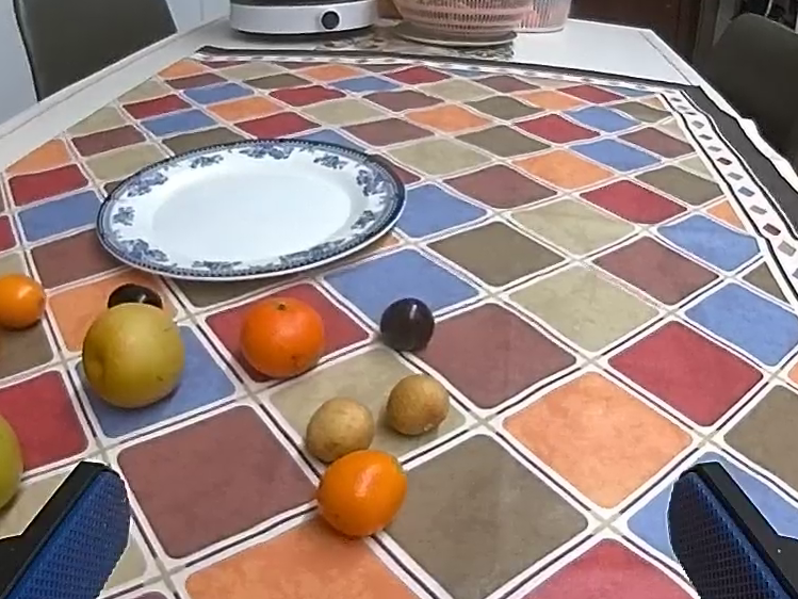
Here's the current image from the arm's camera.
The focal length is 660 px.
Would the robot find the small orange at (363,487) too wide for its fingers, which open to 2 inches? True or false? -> false
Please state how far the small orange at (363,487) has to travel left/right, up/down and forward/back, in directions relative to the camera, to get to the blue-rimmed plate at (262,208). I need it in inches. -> left by 3.4 / up by 4.8 / forward by 9.3
